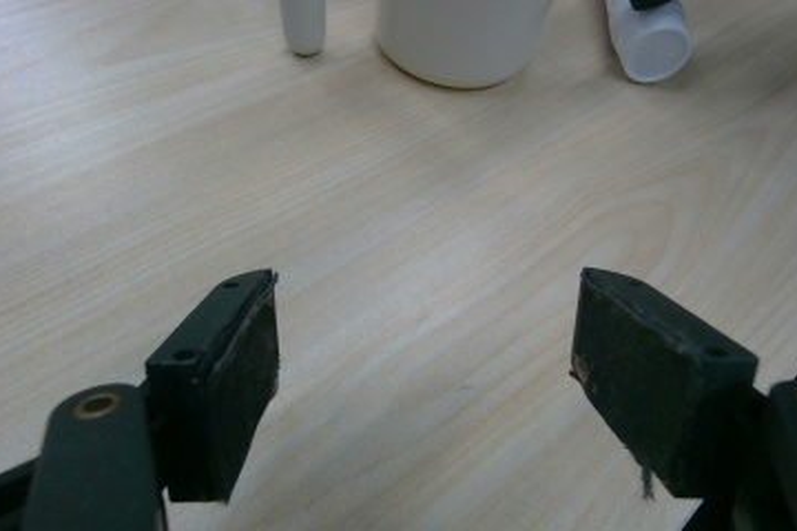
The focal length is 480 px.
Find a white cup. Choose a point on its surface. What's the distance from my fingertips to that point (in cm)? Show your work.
Where the fingertips would meet: at (430, 297), depth ≈ 11.4 cm
White cup: at (459, 40), depth ≈ 18.3 cm
Ahead = object depth − fingertip depth = 18.3 − 11.4 = 6.9 cm
Right of the fingertips ≈ 1.7 cm
Down from the fingertips ≈ -9.4 cm
Distance = √(ahead² + right² + down²) = √(6.9² + 1.7² + (-9.4)²) = 11.8 cm
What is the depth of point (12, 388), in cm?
11.9
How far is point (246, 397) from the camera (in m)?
0.079
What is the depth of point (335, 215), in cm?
15.9
